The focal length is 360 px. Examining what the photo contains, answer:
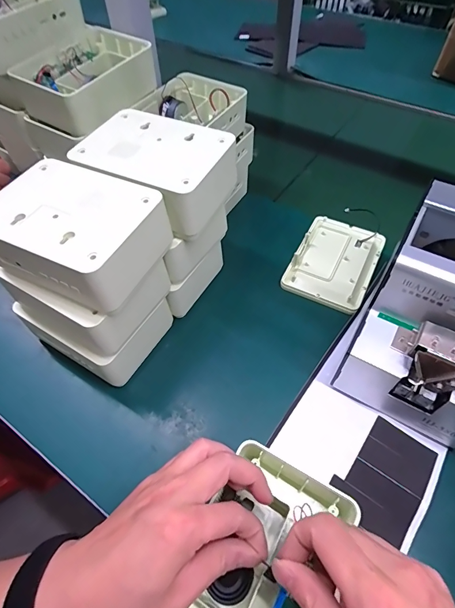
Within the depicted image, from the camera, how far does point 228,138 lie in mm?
350

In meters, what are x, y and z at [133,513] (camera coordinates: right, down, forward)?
(-0.063, 0.141, 0.240)

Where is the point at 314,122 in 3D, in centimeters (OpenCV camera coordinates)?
(19.3, -40.4, 79.4)

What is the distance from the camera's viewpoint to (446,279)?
27.6 cm

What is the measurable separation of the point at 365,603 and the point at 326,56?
3.293ft

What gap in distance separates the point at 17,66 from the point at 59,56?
53 mm

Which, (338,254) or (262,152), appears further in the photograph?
(262,152)

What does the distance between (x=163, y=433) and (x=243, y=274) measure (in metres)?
0.213

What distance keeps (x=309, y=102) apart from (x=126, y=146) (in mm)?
596

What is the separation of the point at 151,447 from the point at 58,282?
181 mm

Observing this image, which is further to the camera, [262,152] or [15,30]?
[262,152]

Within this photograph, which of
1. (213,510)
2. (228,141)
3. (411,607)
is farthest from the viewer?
(228,141)

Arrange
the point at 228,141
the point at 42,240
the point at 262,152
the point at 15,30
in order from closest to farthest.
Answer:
the point at 42,240 < the point at 228,141 < the point at 15,30 < the point at 262,152

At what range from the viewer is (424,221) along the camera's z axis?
1.110 ft

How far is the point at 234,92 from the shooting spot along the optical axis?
0.458m

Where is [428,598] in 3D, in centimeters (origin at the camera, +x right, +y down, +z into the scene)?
(10.1, 14.7, 17.8)

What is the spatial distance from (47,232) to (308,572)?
0.294 meters

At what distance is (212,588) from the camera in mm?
281

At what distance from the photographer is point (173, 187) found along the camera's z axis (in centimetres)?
30.7

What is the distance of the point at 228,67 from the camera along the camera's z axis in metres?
0.905

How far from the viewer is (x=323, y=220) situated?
50.0 cm

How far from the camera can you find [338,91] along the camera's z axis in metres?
0.743

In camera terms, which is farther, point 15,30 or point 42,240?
point 15,30
